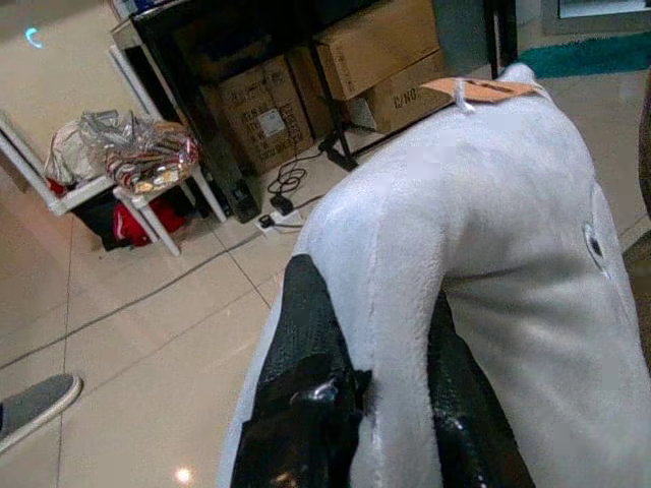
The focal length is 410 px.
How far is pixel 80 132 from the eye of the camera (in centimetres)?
130.0

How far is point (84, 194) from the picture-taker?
1.461 metres

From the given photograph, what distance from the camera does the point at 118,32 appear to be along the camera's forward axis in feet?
4.317

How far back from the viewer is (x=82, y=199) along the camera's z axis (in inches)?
57.68

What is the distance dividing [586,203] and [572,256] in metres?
0.033

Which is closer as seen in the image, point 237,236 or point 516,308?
point 516,308

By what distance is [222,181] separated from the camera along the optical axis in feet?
4.358

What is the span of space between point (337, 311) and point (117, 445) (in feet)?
3.327

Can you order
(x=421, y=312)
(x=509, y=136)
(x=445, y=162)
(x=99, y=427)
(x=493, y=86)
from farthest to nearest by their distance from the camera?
(x=99, y=427), (x=493, y=86), (x=509, y=136), (x=445, y=162), (x=421, y=312)

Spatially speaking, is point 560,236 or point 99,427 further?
point 99,427

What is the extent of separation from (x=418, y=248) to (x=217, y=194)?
1417mm

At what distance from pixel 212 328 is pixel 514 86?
0.974 metres

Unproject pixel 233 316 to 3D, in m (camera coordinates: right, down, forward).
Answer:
(-0.234, 0.193, 1.042)

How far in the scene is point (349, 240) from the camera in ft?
0.224

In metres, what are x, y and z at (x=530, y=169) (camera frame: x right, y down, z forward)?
(0.057, -0.020, 0.115)

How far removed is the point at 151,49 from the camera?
3.639 feet

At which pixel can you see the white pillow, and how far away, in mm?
(488,234), 86 mm

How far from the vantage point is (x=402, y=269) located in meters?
0.063
